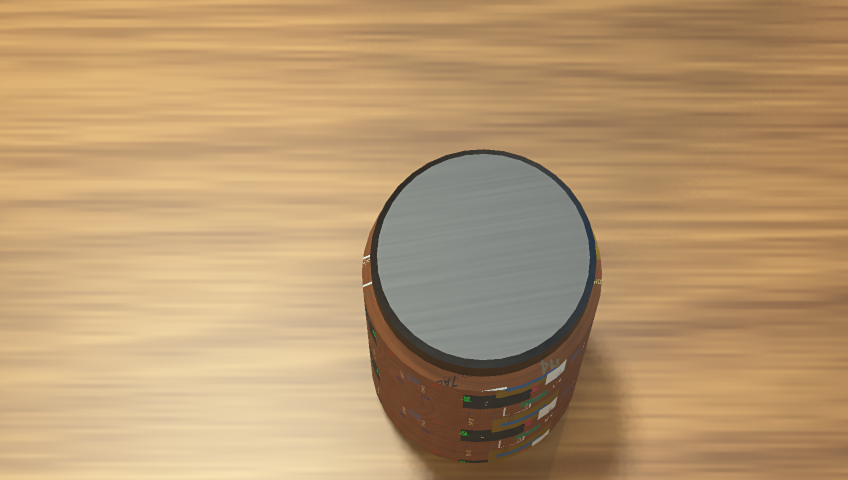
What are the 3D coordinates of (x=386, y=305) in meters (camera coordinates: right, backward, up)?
(-0.010, -0.706, -0.018)

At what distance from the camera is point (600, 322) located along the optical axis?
0.852 m

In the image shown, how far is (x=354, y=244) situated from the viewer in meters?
0.859

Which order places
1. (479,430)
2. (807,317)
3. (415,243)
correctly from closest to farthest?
(415,243) < (479,430) < (807,317)

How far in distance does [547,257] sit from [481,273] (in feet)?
0.062

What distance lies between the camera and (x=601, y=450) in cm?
84.1

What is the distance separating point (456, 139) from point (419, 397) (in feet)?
0.464

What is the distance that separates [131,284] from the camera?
85.6cm

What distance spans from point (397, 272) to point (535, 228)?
0.041 m

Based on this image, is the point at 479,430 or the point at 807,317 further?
the point at 807,317

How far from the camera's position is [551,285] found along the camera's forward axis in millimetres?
706

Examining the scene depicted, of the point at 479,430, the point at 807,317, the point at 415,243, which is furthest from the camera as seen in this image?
the point at 807,317

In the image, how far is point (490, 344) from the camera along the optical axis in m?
0.702

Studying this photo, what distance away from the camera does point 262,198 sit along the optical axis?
2.833ft

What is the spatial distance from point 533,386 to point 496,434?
60 mm

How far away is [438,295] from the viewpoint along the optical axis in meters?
0.706

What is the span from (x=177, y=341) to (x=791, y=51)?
233 mm

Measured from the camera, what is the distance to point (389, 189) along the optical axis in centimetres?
86.4

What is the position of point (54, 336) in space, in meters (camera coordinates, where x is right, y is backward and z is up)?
(-0.124, -0.851, -0.032)

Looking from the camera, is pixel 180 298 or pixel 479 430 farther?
pixel 180 298

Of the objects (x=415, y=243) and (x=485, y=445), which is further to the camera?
(x=485, y=445)

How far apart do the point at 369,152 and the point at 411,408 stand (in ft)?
0.397

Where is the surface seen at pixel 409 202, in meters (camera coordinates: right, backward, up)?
(-0.004, -0.712, 0.011)
